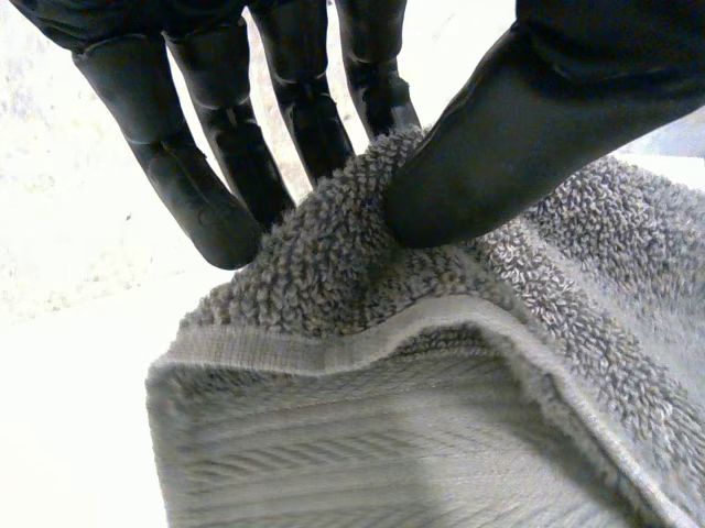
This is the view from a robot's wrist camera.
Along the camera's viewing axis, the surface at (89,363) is 40.9 cm out.
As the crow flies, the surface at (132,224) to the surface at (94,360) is 23.6 cm.
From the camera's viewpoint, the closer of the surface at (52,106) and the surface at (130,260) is the surface at (52,106).
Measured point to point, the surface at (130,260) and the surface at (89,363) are 22.5 cm apart.
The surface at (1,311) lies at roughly 55.7 cm from the camera.
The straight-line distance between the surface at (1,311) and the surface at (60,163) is 21.0 cm.
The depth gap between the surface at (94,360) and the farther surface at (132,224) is 17.5 cm.
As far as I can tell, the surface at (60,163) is 54.0 cm from the camera.
